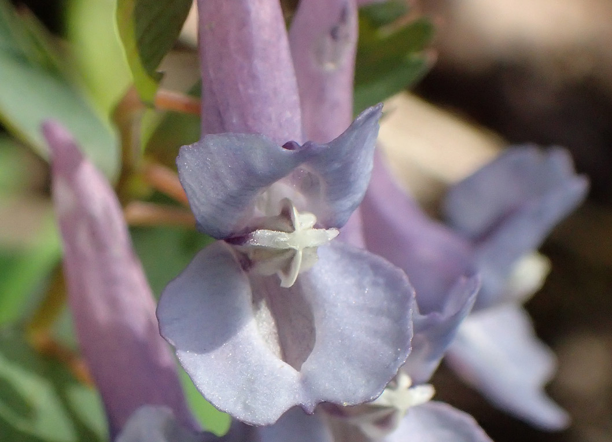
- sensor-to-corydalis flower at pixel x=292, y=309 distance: 56 mm
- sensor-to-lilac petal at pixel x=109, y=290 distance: 64 mm
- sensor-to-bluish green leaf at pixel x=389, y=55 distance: 71 mm
